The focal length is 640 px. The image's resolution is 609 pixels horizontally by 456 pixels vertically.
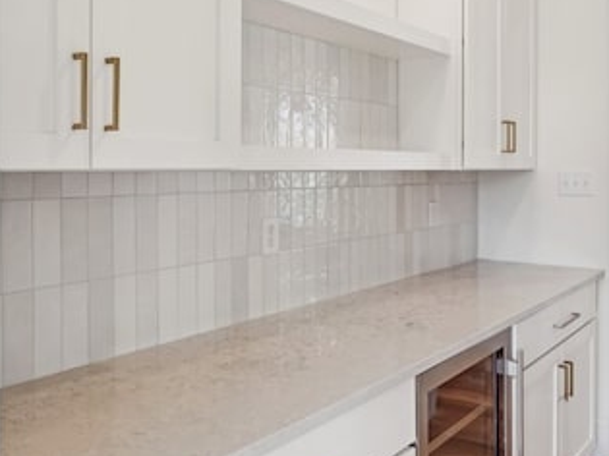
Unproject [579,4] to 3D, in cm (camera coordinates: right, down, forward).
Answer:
(116, -95, 253)

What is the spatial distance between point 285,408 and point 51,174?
70 centimetres

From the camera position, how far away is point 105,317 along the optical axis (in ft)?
5.07

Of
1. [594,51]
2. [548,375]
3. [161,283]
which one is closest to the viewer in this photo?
[161,283]

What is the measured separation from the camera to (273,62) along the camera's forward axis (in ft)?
6.20

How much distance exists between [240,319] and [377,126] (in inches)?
35.1

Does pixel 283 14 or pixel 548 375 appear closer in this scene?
pixel 283 14

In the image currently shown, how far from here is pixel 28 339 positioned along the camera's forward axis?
4.66 feet

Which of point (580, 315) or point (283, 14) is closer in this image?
point (283, 14)

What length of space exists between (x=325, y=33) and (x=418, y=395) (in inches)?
43.8

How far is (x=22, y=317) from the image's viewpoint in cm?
141

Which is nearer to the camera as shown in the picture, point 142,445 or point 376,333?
point 142,445

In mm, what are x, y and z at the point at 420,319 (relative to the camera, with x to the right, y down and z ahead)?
(333, 259, 1815)

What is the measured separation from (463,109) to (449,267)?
0.76 meters

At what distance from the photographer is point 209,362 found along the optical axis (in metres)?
1.50

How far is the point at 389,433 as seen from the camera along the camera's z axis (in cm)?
136

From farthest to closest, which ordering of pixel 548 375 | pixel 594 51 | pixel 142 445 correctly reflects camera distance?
pixel 594 51 → pixel 548 375 → pixel 142 445

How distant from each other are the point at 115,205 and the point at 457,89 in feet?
4.18

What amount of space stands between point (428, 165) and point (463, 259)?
2.74 feet

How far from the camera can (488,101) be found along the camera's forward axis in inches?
92.5

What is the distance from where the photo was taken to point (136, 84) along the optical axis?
3.98 ft

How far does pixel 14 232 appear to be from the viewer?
1.38 m

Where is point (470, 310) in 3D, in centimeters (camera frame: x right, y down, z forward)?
(50, 25, 191)
